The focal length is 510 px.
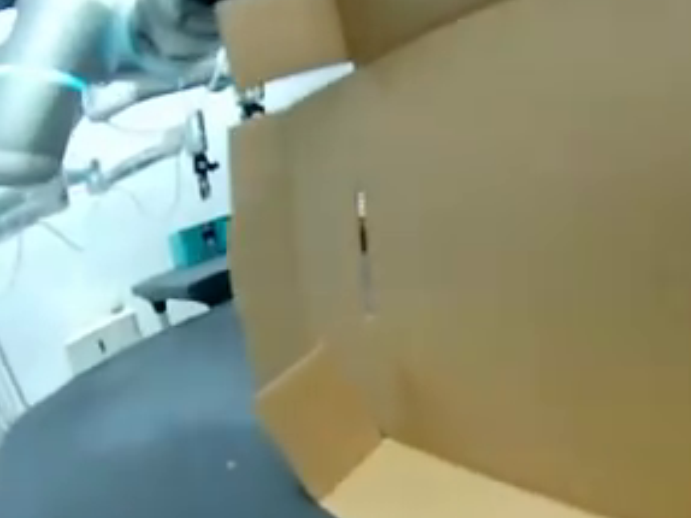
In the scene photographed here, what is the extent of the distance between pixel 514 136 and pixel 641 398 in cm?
7.3

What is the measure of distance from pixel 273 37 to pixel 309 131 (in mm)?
45

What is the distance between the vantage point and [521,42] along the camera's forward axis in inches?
4.61

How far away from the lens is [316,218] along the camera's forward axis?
205 millimetres

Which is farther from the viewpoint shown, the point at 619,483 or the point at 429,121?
the point at 429,121

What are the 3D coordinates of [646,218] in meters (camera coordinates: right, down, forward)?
(0.062, -0.011, 0.093)

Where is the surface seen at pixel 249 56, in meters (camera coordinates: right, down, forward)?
(-0.040, -0.072, 0.171)

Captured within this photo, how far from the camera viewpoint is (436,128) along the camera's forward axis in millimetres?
145

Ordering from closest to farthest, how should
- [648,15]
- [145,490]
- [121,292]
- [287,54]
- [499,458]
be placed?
[648,15] → [499,458] → [287,54] → [145,490] → [121,292]

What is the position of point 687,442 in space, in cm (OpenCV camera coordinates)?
(7.5, 4.0, 8.7)

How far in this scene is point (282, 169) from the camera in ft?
0.730

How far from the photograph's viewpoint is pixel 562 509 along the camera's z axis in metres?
0.121

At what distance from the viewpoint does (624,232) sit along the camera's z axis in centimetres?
9.8

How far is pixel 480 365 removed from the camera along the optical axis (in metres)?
0.141

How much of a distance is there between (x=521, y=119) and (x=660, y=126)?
3.8 centimetres

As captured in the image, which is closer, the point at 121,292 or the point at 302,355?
the point at 302,355

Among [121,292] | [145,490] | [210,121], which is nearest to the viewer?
[145,490]

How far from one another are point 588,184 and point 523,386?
0.193 feet

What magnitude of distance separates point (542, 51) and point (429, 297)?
8.0 cm

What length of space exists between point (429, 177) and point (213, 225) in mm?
2038

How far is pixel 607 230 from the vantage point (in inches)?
3.98

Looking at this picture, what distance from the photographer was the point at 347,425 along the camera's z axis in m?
0.183

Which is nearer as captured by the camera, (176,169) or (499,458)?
(499,458)
